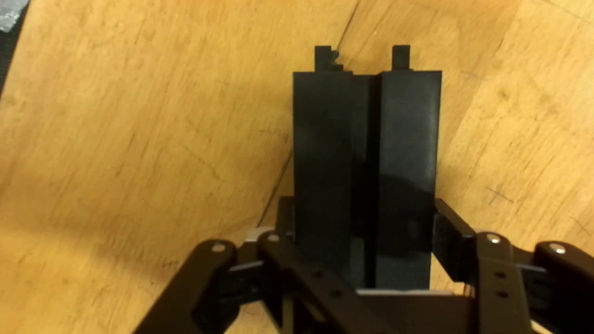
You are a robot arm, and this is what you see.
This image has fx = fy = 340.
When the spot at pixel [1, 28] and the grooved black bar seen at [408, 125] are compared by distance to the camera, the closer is the grooved black bar seen at [408, 125].
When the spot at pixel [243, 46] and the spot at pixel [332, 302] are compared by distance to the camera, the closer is the spot at pixel [332, 302].
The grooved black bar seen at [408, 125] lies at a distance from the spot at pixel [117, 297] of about 177 millimetres.
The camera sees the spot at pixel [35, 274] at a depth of 184 millimetres.
